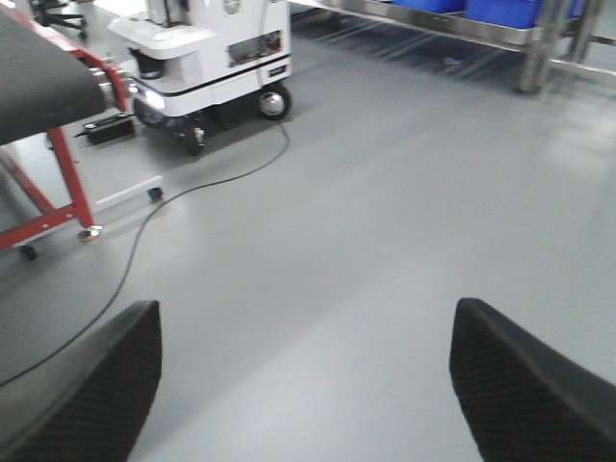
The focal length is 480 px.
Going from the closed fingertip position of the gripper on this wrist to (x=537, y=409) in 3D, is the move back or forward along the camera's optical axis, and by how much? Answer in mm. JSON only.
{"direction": "back", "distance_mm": 37}

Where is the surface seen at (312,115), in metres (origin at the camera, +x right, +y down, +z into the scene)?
(0.023, -0.527, 2.509)

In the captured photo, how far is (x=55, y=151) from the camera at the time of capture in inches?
59.33

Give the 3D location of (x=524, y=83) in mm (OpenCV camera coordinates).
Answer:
(1191, -733, 2647)

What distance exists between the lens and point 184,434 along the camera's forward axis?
1141 millimetres

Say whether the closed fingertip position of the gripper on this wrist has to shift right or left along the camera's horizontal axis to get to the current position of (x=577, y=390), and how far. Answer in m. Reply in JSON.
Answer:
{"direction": "right", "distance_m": 0.044}

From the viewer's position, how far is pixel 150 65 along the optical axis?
2.05m

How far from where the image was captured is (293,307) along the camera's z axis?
4.748ft

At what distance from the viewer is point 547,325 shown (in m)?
1.37

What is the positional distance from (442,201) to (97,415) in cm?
186.7

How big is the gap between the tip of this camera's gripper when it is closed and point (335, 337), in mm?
1277

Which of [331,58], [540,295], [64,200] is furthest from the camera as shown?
[331,58]

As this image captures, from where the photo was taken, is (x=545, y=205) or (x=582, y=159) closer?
(x=545, y=205)

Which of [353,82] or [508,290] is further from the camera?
[353,82]

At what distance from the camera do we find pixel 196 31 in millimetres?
1975

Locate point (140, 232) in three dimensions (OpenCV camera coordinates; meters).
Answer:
(-0.620, 0.062, 1.763)

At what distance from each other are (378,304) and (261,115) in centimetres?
137.6

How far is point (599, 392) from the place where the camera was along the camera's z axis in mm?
78

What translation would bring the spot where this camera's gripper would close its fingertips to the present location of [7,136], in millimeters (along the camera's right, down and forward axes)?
(-547, -175, 753)

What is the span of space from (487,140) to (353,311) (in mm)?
1262

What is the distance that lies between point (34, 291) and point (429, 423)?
4.136ft

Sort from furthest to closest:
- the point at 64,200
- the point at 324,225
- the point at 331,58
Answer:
the point at 331,58 → the point at 64,200 → the point at 324,225

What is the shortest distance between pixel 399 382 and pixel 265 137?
4.731 ft

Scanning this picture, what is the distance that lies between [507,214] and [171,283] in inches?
48.63

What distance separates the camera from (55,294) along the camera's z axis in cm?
152.7

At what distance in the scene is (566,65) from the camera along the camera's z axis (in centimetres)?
255.1

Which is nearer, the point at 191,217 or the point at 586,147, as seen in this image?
the point at 191,217
